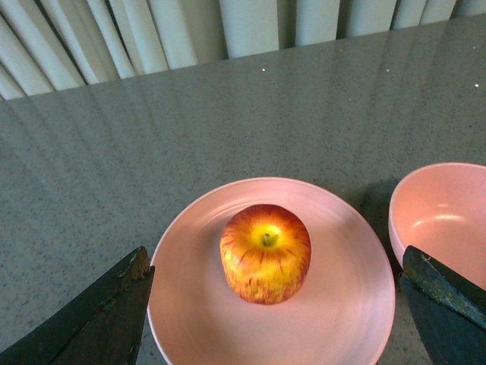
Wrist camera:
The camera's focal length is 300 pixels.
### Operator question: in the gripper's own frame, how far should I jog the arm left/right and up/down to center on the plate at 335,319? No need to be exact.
right by 63 mm, then down by 137 mm

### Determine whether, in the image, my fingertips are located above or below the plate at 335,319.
above

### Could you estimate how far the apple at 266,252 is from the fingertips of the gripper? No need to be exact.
107 mm

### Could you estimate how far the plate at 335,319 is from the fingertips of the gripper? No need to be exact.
167 mm

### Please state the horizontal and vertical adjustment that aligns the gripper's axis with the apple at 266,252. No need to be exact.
right by 7 mm, then down by 72 mm

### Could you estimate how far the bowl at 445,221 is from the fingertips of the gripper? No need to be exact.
253 mm

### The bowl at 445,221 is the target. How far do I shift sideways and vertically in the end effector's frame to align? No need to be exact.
right by 180 mm, then down by 98 mm

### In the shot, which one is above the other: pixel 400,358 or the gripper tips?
the gripper tips

